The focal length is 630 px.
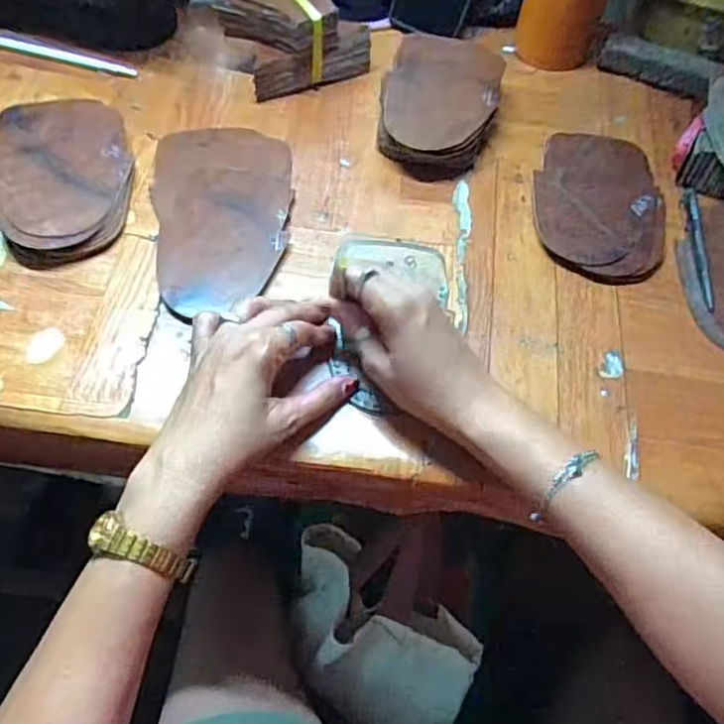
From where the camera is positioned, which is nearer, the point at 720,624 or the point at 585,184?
the point at 720,624

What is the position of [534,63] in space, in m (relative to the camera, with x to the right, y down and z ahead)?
(0.181, -0.314, 0.661)

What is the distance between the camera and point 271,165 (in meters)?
0.539

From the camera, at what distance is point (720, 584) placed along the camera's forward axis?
12.02 inches

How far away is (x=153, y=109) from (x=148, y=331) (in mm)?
245

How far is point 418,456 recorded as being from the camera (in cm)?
41.2

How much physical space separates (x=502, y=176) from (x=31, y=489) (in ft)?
2.906

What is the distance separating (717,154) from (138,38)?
54.9cm

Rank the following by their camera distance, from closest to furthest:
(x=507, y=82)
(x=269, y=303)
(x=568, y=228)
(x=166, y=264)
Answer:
(x=269, y=303) → (x=166, y=264) → (x=568, y=228) → (x=507, y=82)

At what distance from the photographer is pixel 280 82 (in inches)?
22.92

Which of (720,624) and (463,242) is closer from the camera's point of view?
(720,624)

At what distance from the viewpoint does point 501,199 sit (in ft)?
1.787

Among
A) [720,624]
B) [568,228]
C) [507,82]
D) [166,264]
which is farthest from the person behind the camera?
[507,82]

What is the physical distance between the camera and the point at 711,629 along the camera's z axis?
305mm

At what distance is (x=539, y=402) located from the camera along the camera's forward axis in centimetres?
43.6

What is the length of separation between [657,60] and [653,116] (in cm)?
6.7

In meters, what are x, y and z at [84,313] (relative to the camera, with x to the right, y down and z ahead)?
(-0.197, -0.034, 0.447)

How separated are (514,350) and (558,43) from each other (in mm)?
374

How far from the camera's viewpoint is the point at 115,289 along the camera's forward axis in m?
0.462

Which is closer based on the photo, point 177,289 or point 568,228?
point 177,289

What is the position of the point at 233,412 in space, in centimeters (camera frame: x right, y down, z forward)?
(-7.3, 2.9, 35.9)

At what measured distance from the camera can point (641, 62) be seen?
651mm

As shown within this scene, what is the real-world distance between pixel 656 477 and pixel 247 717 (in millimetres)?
374
